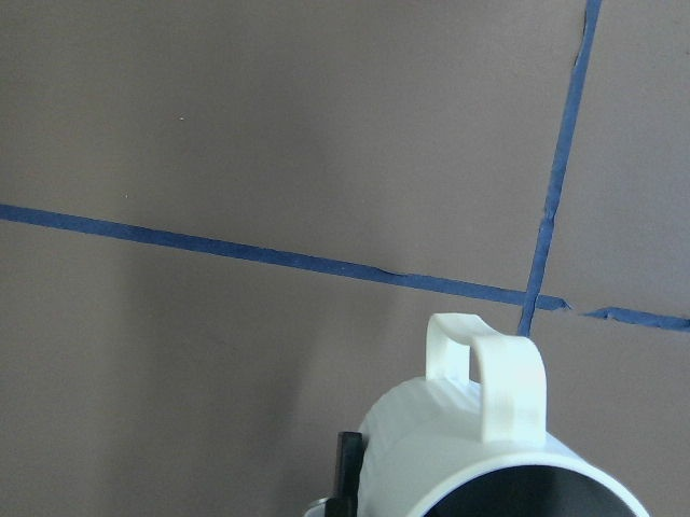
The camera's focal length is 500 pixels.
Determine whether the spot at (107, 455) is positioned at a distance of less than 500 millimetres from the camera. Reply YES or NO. YES
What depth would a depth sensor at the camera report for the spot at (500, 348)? The depth is 170 millimetres.
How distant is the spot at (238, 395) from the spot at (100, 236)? About 141 millimetres, straight-line.
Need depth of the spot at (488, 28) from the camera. Around 327 millimetres.
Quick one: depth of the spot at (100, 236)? Estimated at 327 millimetres.
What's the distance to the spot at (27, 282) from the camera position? Somewhere near 328 millimetres.
